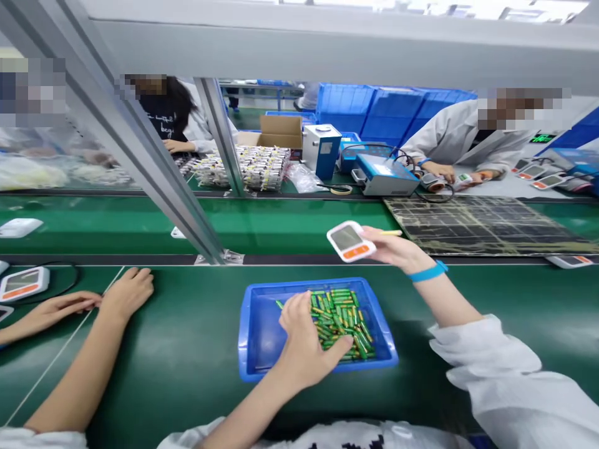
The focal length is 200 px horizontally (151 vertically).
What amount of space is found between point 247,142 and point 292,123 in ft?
1.19

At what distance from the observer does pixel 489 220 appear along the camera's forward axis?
66.6cm

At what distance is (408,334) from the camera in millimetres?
442

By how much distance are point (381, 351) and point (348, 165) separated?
83.6 centimetres

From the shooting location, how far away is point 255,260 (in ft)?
1.67

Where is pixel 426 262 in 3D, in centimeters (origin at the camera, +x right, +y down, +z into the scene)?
(20.5, 8.2, 31.8)

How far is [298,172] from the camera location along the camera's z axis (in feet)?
2.66

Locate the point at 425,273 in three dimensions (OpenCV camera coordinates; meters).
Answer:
(0.207, 0.107, 0.321)

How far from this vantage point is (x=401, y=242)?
0.32 metres

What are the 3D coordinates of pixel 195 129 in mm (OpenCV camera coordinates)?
(-480, -580, 910)

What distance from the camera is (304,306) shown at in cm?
28.5

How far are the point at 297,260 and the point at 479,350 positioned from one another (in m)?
0.37

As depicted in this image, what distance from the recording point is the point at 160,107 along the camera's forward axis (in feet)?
2.70

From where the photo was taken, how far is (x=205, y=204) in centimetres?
84.0

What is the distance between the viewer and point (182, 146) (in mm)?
868
